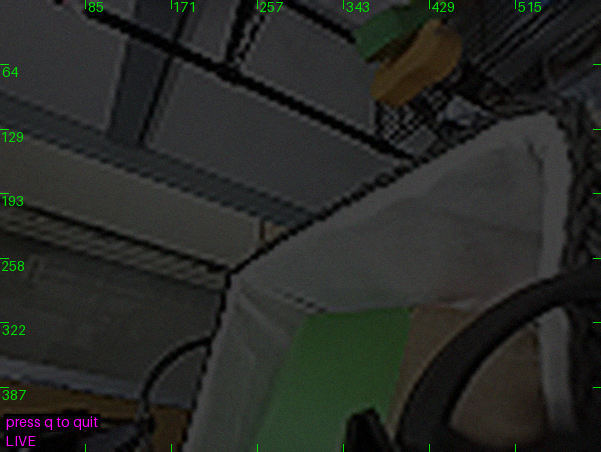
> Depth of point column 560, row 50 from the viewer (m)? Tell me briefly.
Point column 560, row 50 sits about 1.04 m away.
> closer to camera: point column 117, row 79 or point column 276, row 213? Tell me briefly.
Point column 117, row 79 is closer.
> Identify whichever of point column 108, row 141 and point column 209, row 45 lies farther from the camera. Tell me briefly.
Point column 108, row 141 is the more distant one.
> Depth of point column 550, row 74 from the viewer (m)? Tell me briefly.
Approximately 1.05 m.
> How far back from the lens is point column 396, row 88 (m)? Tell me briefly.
0.95 m or so.
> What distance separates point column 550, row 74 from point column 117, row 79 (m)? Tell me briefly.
My estimate is 1.33 m.
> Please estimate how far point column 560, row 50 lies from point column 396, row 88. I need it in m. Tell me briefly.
Straight line: 0.48 m.
